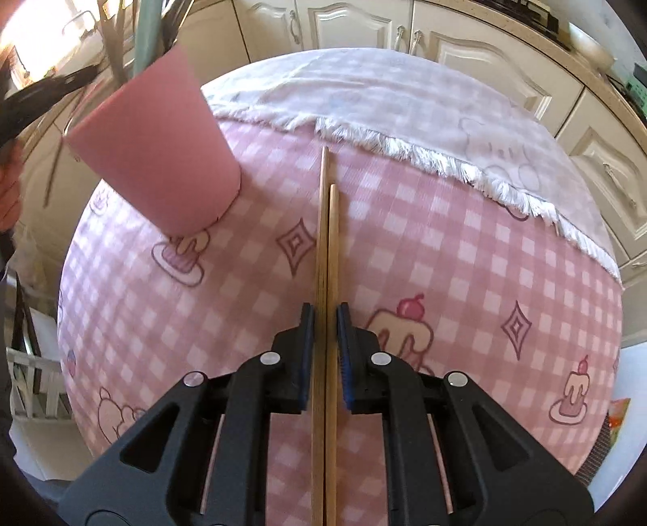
- depth of point [512, 308]: 11.6 cm
- nearer of point [165, 220] and point [366, 167]: Point [165, 220]
- point [357, 75] depth (from camera): 21.1 cm
- distance from camera to point [435, 332]: 11.8 cm
- depth reading for point [386, 150]: 16.4 cm
- depth reading for point [313, 39]: 60.5 cm
- estimated 3D distance, point [313, 39] to point [357, 75]: 64.9 cm
